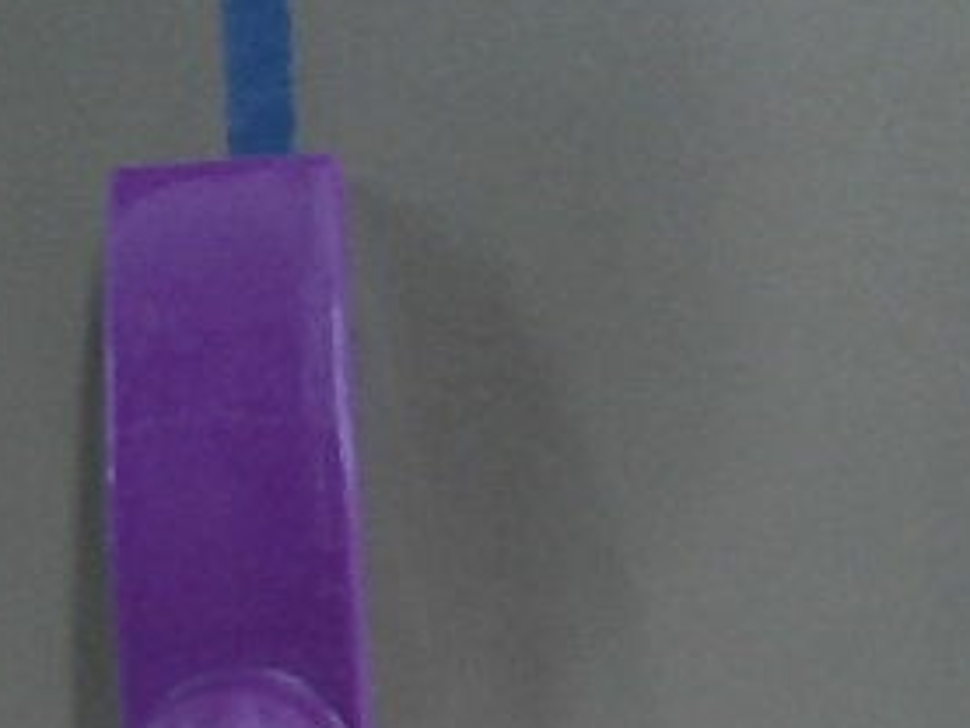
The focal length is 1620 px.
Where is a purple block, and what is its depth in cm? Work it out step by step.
Location: (236, 551)
Edge pixels: (115, 543), (359, 532)
Span in the image = √((359 − 115)² + (543 − 532)²) = 244 px
True span ≈ 3.0 cm
Depth = focal length × true span ÷ span in the image = 1620 × 3.0 ÷ 244 = 19.9 cm
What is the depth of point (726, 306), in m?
0.226
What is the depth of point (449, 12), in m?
0.227
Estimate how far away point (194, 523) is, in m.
0.198
